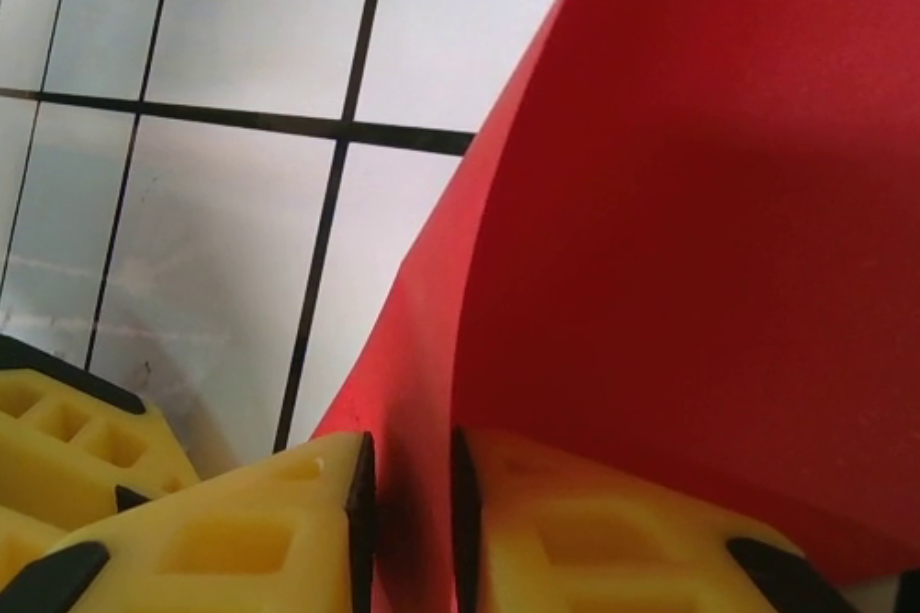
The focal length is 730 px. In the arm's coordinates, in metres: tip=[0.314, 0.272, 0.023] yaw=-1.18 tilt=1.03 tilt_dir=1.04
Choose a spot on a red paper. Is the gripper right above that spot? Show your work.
Red paper: at (696, 270)
Going straight down, the gripper lands at: (415, 468)
Gap right in the picture ≈ 0.035 m
Gap up in the picture ≈ 0.022 m
Picture right, in the arm's axes = (cos(yaw), sin(yaw)) = (cos(-1.18), sin(-1.18)) = (0.381, -0.925)
Picture up, in the arm's axes = (-sin(yaw), cos(yaw)) = (0.925, 0.381)
Move = gap right × picture right + gap up × picture up = 0.035 × (0.381, -0.925) + 0.022 × (0.925, 0.381) = (0.034, -0.024) m
New position = tip + move = (0.314, 0.272) + (0.034, -0.024) = (0.348, 0.248) m
Distance to move = √(0.034² + (-0.024)²) = 0.042 m
Lined up (within 0.02 m)? 0.042 ≥ 0.02, so no
